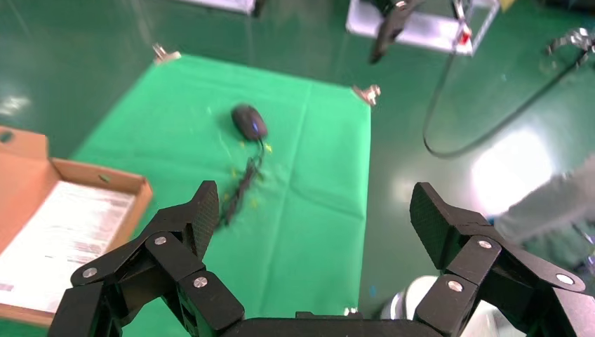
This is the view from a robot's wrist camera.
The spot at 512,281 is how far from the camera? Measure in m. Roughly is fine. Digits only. 0.10
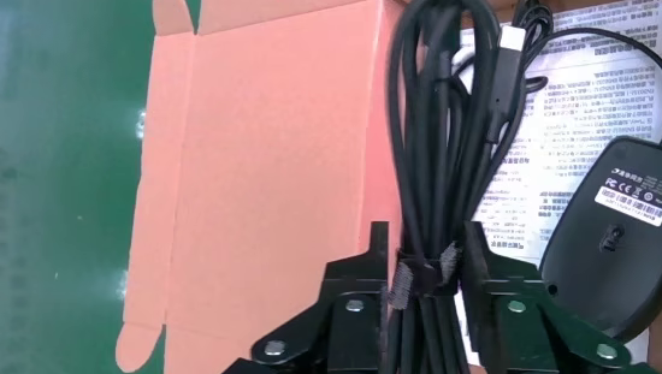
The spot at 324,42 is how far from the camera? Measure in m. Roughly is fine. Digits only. 0.36
